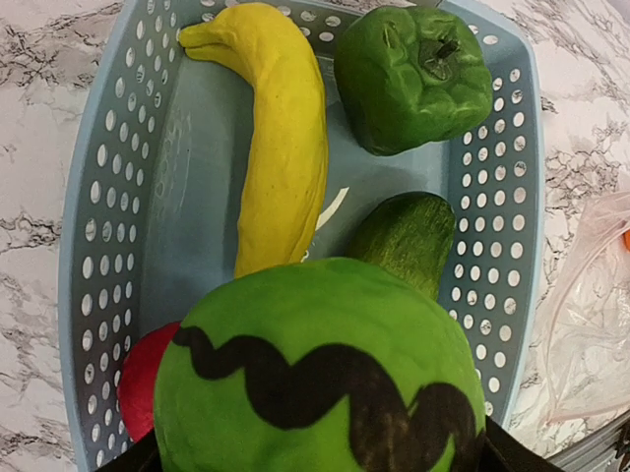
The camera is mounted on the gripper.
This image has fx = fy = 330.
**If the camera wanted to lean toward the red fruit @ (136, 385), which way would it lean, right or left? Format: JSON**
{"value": "left"}

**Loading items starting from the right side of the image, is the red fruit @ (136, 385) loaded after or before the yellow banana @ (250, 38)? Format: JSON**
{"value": "after"}

